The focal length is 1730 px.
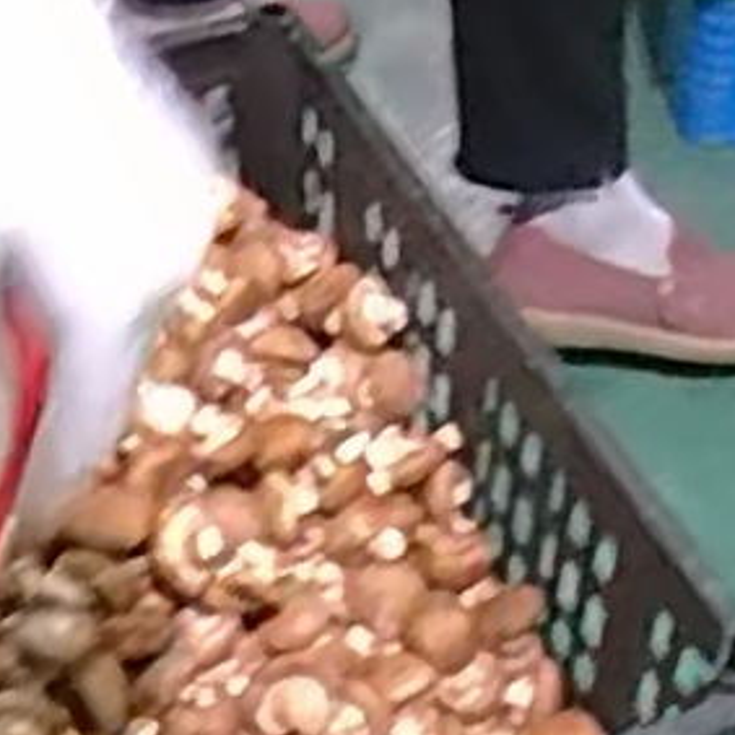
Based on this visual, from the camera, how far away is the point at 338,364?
38.38 inches

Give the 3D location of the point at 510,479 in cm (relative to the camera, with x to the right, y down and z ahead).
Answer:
(7.5, 5.9, 90.1)

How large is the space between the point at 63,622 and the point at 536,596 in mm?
245

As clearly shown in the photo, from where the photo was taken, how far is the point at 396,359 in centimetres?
97.1

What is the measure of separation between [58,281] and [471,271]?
0.504 meters

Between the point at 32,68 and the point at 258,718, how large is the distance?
1.620ft

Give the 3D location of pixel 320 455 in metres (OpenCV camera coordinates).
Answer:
(-0.025, 0.048, 0.928)

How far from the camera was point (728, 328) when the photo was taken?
1197mm

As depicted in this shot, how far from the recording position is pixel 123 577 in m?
0.845

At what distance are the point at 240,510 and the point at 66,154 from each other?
471 mm

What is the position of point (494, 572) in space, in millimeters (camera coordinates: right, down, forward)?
(69, 111, 929)

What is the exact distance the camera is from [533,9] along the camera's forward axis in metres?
1.049

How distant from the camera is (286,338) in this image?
1.010 metres

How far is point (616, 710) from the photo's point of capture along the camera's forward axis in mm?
846

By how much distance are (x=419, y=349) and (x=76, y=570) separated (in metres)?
0.237

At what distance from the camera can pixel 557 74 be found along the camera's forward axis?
106.3cm

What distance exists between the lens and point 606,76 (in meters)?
1.084
